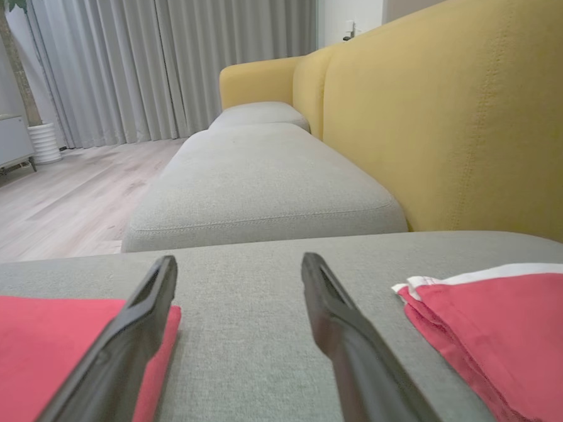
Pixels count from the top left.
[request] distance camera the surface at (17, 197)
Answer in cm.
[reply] 187 centimeters.
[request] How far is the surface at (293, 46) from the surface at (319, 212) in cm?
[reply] 327 centimeters.
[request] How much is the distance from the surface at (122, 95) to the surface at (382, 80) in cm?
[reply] 339 centimeters.
